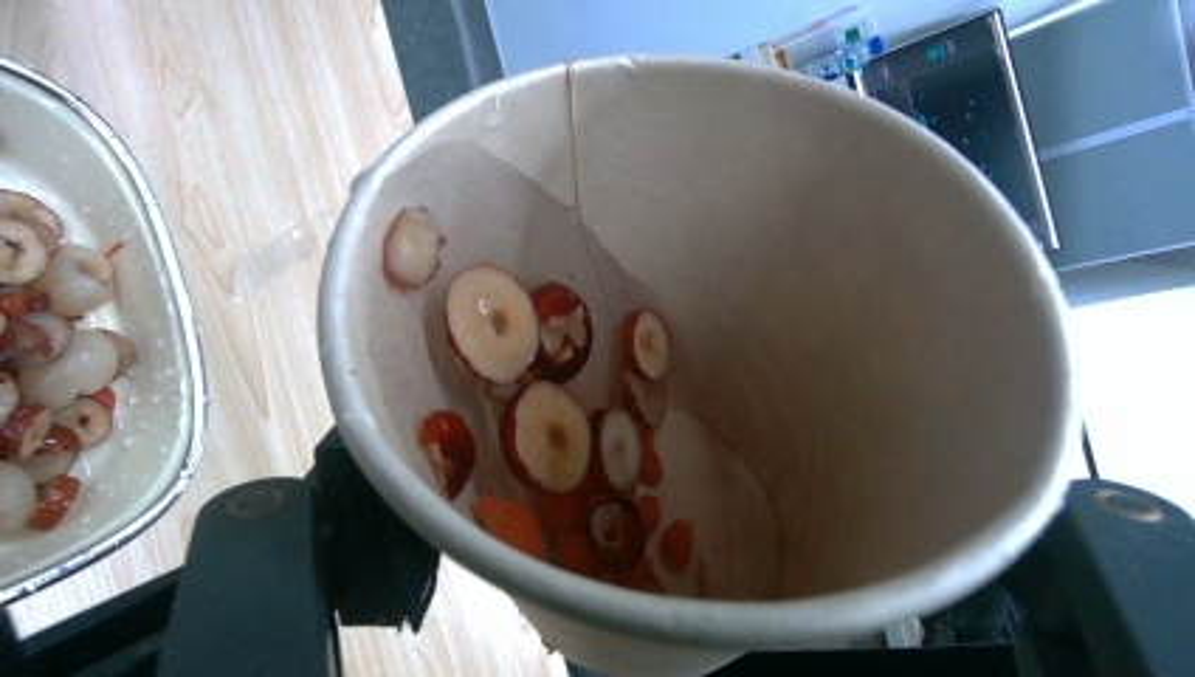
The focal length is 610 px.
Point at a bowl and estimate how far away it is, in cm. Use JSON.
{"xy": [703, 187], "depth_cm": 11.3}
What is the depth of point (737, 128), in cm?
10.1
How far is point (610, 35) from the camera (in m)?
1.472
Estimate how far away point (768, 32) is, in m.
1.323
